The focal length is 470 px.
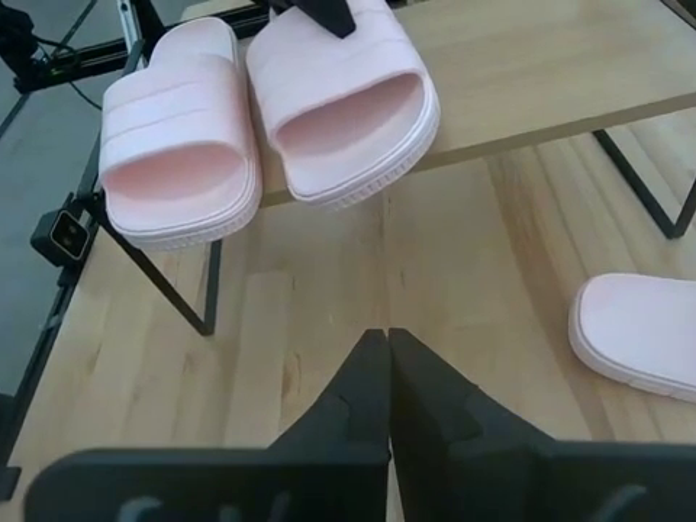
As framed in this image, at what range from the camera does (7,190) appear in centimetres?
201.4

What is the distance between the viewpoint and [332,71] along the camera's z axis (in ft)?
0.863

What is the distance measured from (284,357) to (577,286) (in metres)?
0.245

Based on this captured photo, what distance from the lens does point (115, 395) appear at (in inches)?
15.90

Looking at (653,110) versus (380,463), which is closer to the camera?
(380,463)

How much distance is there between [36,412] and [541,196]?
498mm

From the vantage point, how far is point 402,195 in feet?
1.590

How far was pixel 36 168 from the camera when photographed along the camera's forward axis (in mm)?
2073

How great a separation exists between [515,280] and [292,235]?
0.219 meters

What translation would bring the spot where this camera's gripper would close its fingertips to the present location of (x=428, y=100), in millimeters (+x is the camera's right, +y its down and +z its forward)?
(34, -106, 146)

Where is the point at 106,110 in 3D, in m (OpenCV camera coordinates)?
(-0.161, -0.100, 0.311)

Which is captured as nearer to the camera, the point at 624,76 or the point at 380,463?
the point at 380,463

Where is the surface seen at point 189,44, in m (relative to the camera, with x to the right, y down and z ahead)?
(-0.113, -0.154, 0.332)

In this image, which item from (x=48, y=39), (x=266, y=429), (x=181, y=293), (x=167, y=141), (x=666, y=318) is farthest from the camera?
(x=48, y=39)

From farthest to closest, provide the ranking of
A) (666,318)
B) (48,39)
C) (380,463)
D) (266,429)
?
(48,39) → (266,429) → (666,318) → (380,463)

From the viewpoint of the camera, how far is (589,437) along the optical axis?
1.004 ft

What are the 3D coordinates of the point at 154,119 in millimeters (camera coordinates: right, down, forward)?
(-118, -87, 286)

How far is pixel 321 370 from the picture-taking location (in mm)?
377

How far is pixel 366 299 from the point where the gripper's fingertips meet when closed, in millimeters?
302

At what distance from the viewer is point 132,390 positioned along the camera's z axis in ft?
1.319

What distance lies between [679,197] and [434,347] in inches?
10.05

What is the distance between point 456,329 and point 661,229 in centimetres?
19.5

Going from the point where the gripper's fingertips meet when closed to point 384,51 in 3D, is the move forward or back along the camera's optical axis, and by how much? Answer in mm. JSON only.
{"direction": "forward", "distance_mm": 152}

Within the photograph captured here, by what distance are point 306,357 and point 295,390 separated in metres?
0.030

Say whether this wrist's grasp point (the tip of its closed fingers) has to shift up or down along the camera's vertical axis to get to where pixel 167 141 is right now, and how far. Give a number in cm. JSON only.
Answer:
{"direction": "up", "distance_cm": 8.9}

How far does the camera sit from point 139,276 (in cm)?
48.9

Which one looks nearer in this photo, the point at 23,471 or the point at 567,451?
the point at 567,451
